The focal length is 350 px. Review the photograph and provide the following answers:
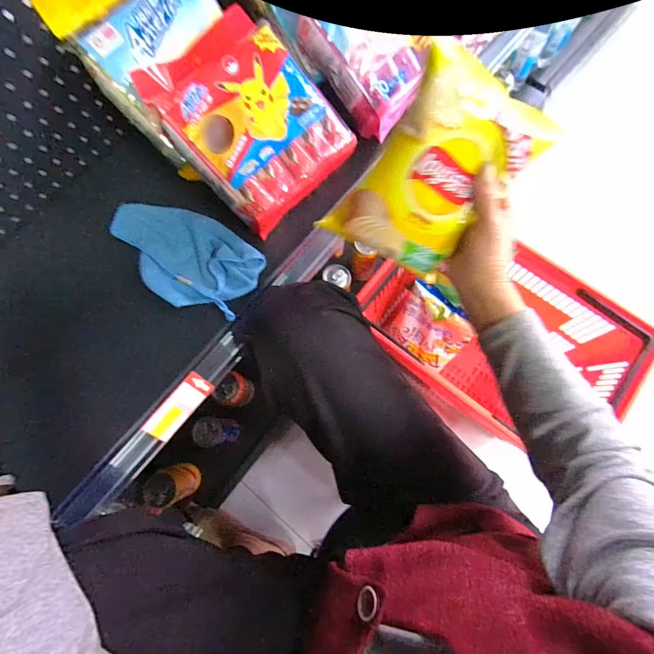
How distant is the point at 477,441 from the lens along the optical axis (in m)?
0.780

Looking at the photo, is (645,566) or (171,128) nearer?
(645,566)

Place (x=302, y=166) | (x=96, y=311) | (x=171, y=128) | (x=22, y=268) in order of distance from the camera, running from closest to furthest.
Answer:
(x=171, y=128), (x=302, y=166), (x=22, y=268), (x=96, y=311)

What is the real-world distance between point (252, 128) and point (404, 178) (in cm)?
21.3

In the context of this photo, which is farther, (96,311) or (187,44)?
(96,311)

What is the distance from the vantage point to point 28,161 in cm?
47.8

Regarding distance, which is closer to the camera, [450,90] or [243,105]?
[450,90]

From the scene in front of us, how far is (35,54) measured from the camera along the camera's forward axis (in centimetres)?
41.7

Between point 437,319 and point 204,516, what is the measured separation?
617 mm

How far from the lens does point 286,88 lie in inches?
17.90

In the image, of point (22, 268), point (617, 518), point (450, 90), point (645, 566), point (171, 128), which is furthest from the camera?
point (22, 268)

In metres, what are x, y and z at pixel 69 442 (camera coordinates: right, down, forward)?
(-0.453, 0.204, 0.623)

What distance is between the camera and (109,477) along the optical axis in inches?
17.00

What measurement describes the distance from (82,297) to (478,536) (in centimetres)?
69.2

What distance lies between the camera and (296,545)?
76.0 centimetres

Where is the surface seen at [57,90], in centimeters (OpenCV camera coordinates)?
(-34.6, -30.4, 45.6)

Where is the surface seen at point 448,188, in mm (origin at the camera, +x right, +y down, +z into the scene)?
(125, -142, 363)

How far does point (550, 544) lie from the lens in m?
0.294

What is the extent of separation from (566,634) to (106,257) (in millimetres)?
738

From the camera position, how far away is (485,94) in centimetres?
31.1

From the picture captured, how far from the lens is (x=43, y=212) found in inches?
20.91

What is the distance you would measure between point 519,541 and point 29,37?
2.527ft

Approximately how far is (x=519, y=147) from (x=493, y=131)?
3.1 cm
